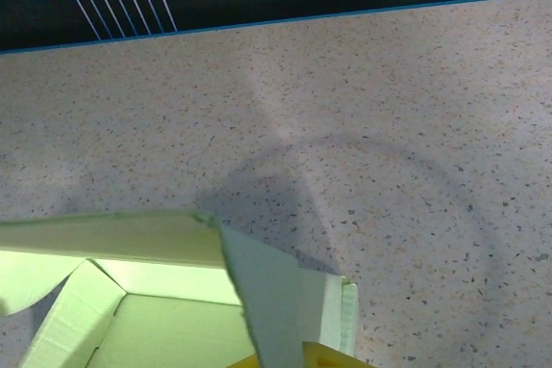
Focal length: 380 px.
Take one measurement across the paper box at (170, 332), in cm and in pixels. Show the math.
Real span ≈ 15.5 cm
Edge pixels: (38, 332), (354, 332)
Apparent span = 354 - 38 = 316 px
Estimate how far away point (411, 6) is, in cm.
38.1
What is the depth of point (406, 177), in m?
0.251
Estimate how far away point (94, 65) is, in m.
0.424
